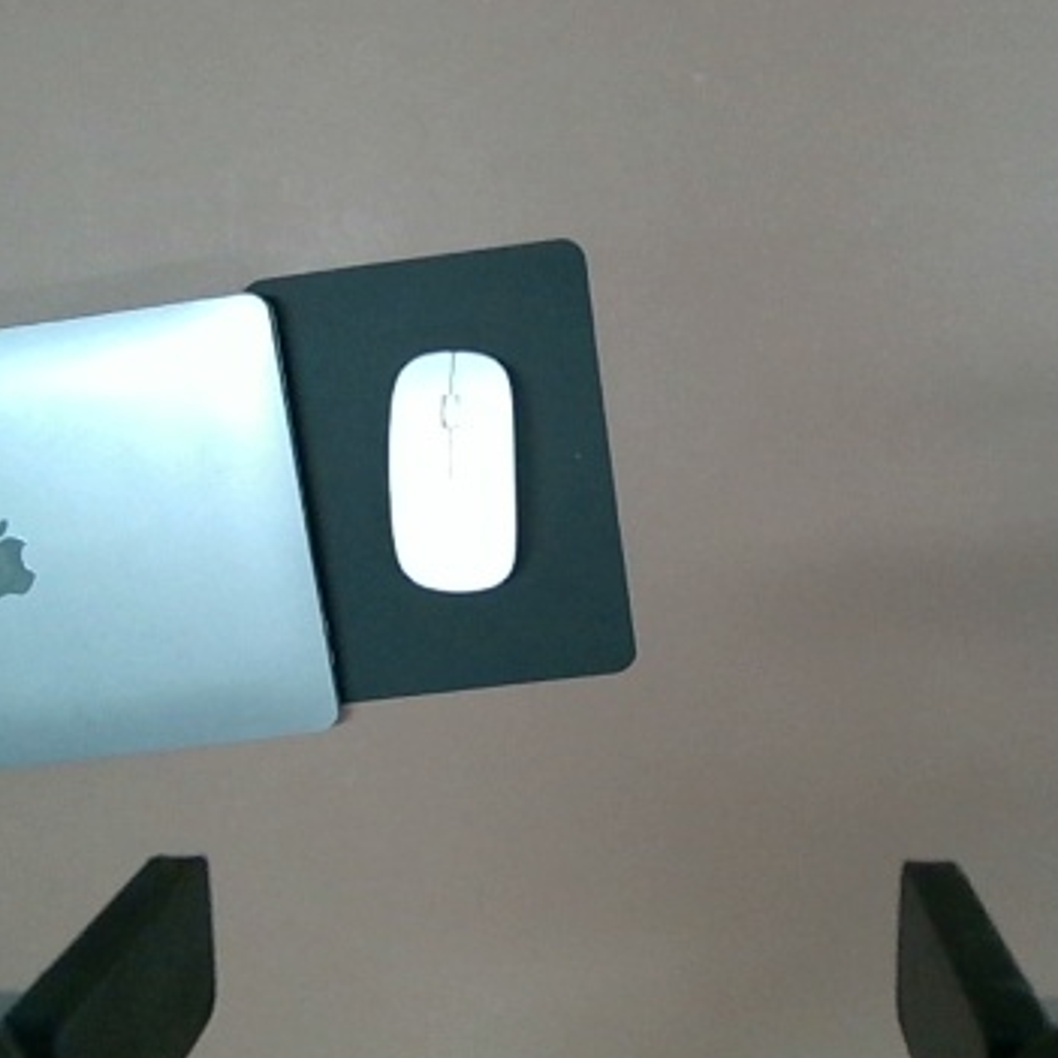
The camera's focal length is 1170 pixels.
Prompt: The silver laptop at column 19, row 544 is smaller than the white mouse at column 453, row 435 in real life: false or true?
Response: False.

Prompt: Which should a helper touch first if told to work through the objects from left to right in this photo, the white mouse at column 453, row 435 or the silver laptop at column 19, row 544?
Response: The silver laptop.

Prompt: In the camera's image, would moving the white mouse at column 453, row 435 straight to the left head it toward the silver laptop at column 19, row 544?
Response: Yes.

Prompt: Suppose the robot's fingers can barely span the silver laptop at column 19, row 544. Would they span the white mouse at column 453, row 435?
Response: Yes.

